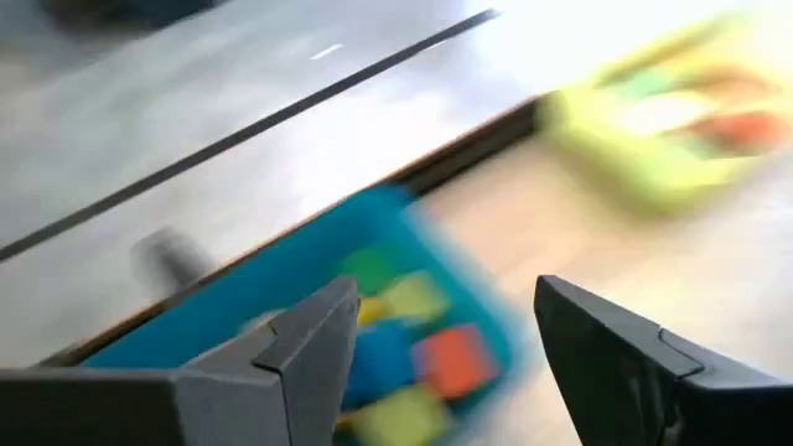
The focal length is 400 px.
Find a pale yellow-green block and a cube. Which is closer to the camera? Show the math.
Pale yellow-green block: at (414, 299), depth ≈ 22.1 cm
Cube: at (455, 361), depth ≈ 18.9 cm
Comparison: 18.9 < 22.1
Closer: cube
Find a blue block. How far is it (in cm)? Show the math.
Position in the image: (381, 369)
Edges: (378, 321), (378, 398)
Apparent span = 398 − 321 = 77 px
Real span ≈ 3.6 cm
Distance = focal length × real span / apparent span = 400 × 3.6 / 77 = 18.7 cm
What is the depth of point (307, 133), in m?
1.577
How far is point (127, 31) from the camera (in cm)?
221.0
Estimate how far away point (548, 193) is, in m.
0.286
